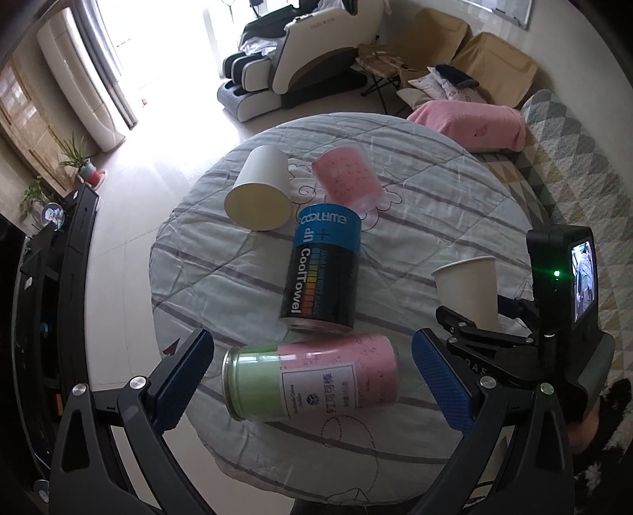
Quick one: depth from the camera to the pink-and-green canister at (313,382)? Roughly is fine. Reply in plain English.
Approximately 15cm.
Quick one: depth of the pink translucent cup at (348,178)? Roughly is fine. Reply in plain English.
Approximately 25cm.
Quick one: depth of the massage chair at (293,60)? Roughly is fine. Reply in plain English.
Approximately 113cm.
